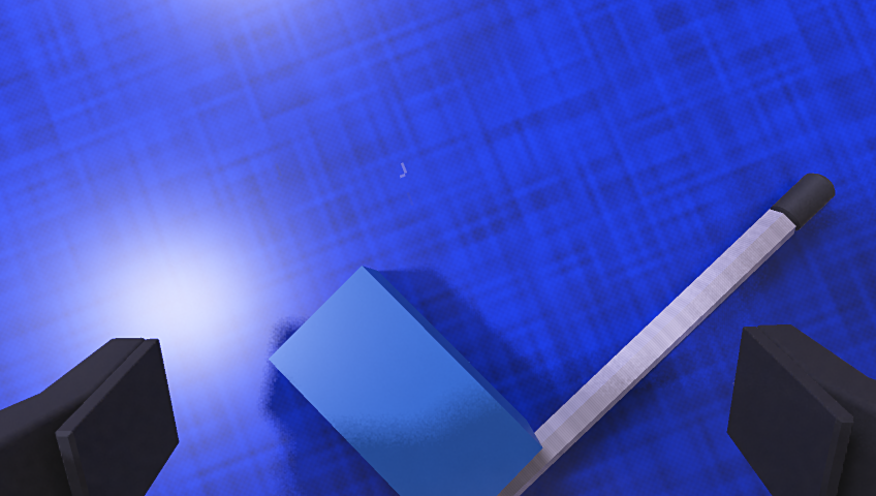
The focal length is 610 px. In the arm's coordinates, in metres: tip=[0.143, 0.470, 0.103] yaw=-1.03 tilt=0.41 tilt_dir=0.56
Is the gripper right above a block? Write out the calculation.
Block: pixel (405, 395)
Going straight down, the gripper lands at: (450, 378)
Gap right in the image ≈ -0.008 m
Gap up in the image ≈ -0.003 m
Image right, in the arm's axes = (cos(yaw), sin(yaw)) = (cos(-1.03), sin(-1.03)) = (0.515, -0.857)
Image up, in the arm's axes = (-sin(yaw), cos(yaw)) = (0.857, 0.515)
Move = gap right × image right + gap up × image up = -0.008 × (0.515, -0.857) + (-0.003) × (0.857, 0.515) = (-0.007, 0.005) m
New position = tip + move = (0.143, 0.470) + (-0.007, 0.005) = (0.136, 0.475) m
Length of the move = √((-0.007)² + 0.005²) = 0.009 m
Lined up (within 0.02 m)? 0.009 < 0.02, so yes
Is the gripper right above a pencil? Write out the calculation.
Pencil: pixel (674, 324)
Going straight down, the gripper lands at: (450, 378)
Gap right in the image ≈ 0.050 m
Gap up in the image ≈ 0.009 m
Image right, in the arm's axes = (cos(yaw), sin(yaw)) = (cos(-1.03), sin(-1.03)) = (0.515, -0.857)
Image up, in the arm's axes = (-sin(yaw), cos(yaw)) = (0.857, 0.515)
Move = gap right × image right + gap up × image up = 0.050 × (0.515, -0.857) + 0.009 × (0.857, 0.515) = (0.033, -0.038) m
New position = tip + move = (0.143, 0.470) + (0.033, -0.038) = (0.176, 0.432) m
Length of the move = √(0.033² + (-0.038)²) = 0.050 m
Lined up (within 0.02 m)? 0.050 ≥ 0.02, so no
